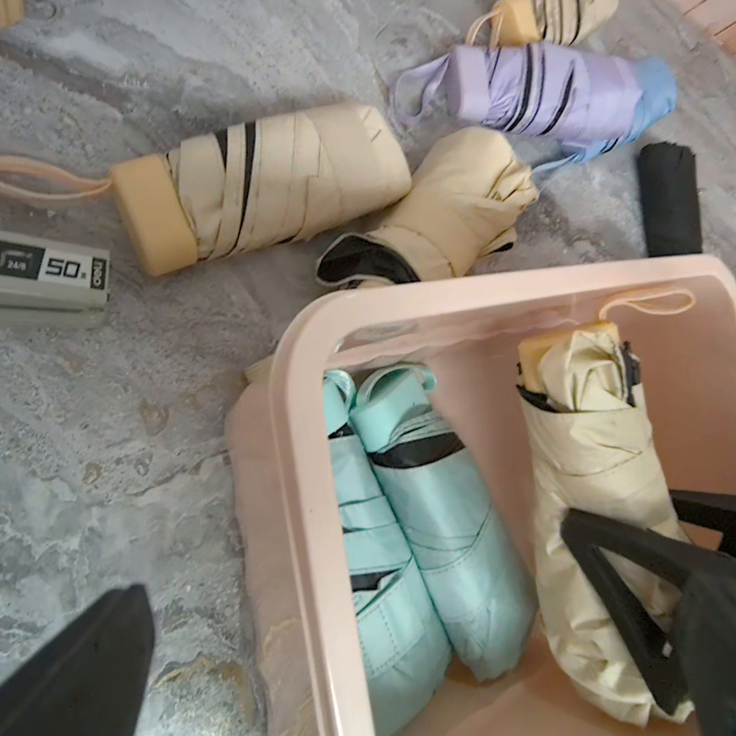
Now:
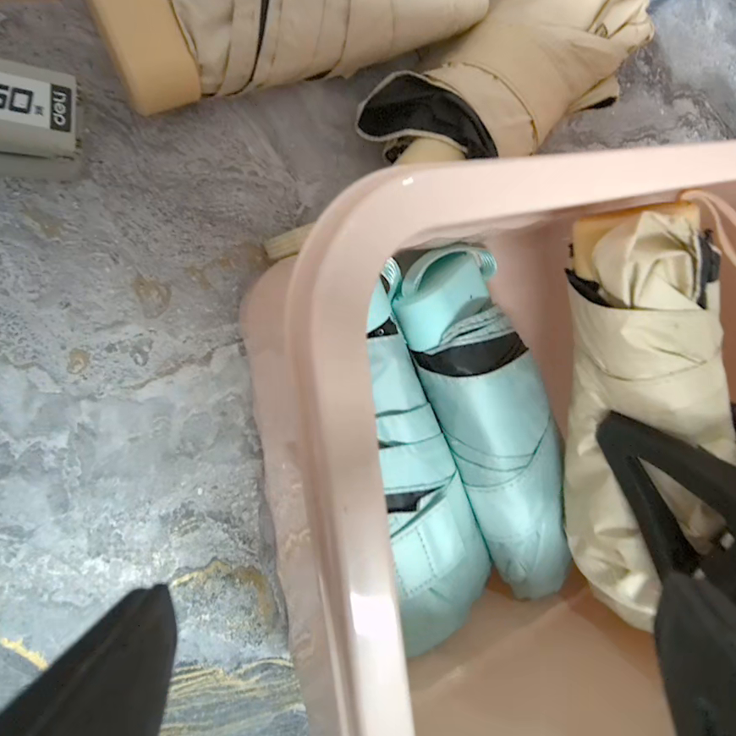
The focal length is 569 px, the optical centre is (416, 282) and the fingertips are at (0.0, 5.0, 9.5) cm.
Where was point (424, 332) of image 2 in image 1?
[375, 434]
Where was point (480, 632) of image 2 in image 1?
[444, 716]
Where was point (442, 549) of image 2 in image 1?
[402, 626]
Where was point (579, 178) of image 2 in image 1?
[478, 293]
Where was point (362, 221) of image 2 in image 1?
[317, 325]
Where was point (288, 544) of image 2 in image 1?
[269, 636]
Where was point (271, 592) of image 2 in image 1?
[251, 688]
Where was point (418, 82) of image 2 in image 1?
[361, 240]
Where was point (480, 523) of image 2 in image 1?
[436, 604]
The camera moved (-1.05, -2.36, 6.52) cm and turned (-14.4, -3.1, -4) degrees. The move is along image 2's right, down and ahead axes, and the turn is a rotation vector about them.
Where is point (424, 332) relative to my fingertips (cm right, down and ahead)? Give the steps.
Same point in image 1: (375, 434)
Lens distortion: small, but non-square pixels can throw off triangulation
Depth by eye ≈ 24.2 cm
Right of the camera = (x - centre x) × depth / focal length = (424 - 416) × 24.2 / 569 = 0.3 cm
Down from the camera = (y - centre y) × depth / focal length = (332 - 282) × 24.2 / 569 = 2.1 cm
Offset = (right, down, depth) - fingertips = (0.3, 2.1, 24.2) - (0.0, 5.0, 9.5) = (0.3, -2.9, 14.7) cm
Is that point where the fingertips would close? no
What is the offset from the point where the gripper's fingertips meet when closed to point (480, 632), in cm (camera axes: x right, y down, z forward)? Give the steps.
Same point in image 1: (444, 716)
Lens distortion: small
With the camera's turn undone = (444, 716) rotated by (14.4, 3.1, 4) degrees = (447, 525)
Disparity in y = 525 - 632 = -107 px
Pixels from centre = 525 - 282 = 243 px
Depth = (focal length × move down - pixels from centre × move ahead) / disparity = (569 × (-2.36) - 243 × 6.52) / (-107) = (-1342.84 - 1584.36) / (-107) = -2927.2 / (-107) = 27.4 cm
Right of the camera ≈ 3.1 cm
Down from the camera ≈ 15.8 cm
Offset = (right, down, depth) - fingertips = (3.1, 15.8, 27.4) - (0.0, 5.0, 9.5) = (3.1, 10.8, 17.9) cm
Is that point where the fingertips would close? no
